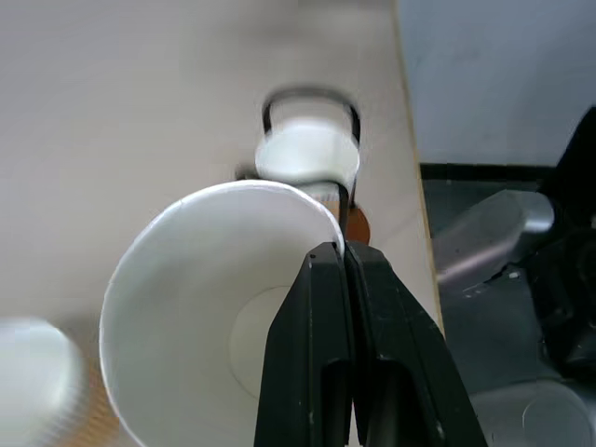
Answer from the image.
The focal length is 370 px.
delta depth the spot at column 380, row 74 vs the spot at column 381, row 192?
3.5in
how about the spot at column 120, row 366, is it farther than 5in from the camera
no
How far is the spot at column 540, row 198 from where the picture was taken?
16.0in
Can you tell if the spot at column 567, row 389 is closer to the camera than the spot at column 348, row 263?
no
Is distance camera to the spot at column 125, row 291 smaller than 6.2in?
yes
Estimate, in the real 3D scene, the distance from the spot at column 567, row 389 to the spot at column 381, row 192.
10.0in
